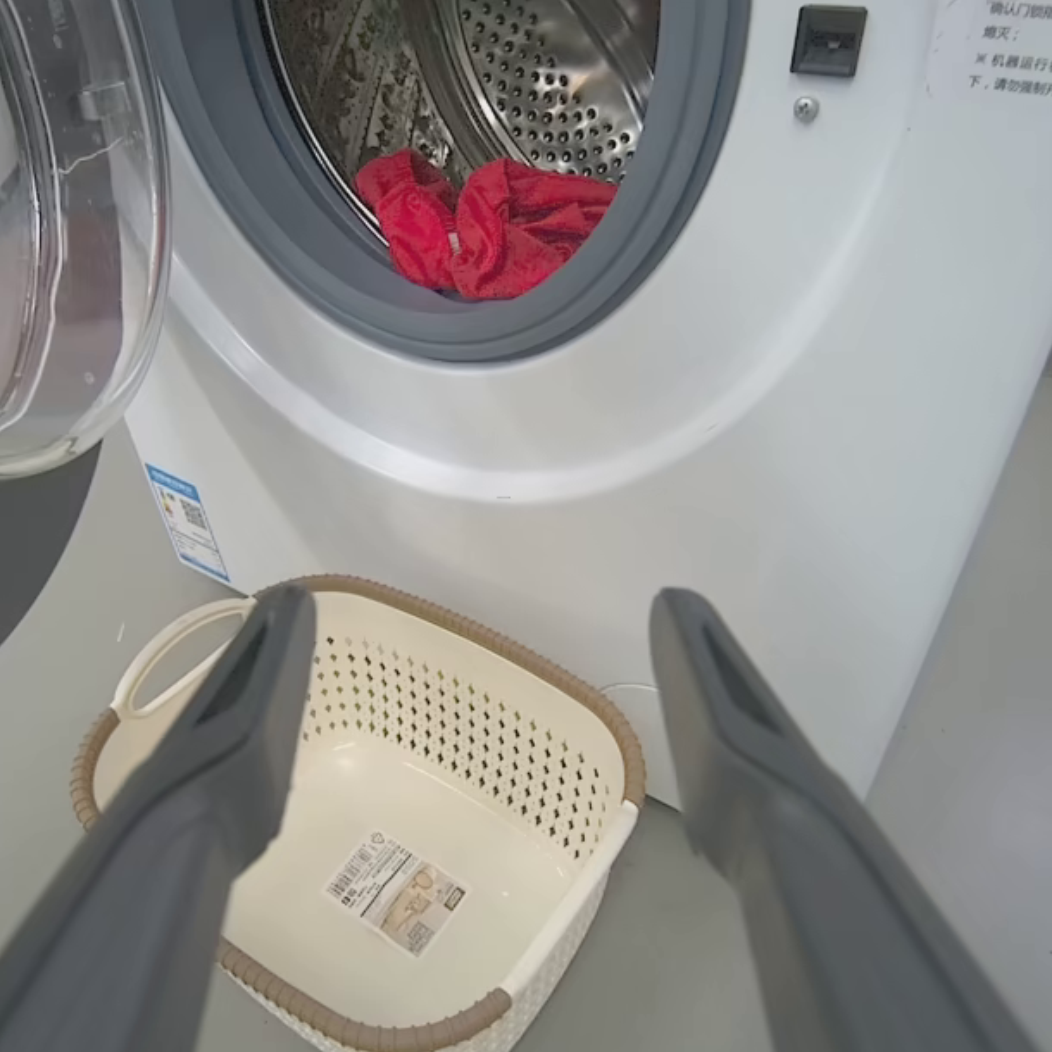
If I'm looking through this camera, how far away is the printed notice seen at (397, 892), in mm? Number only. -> 564
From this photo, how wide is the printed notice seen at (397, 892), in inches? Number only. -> 2.1
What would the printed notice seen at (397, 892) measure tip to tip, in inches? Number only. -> 3.2
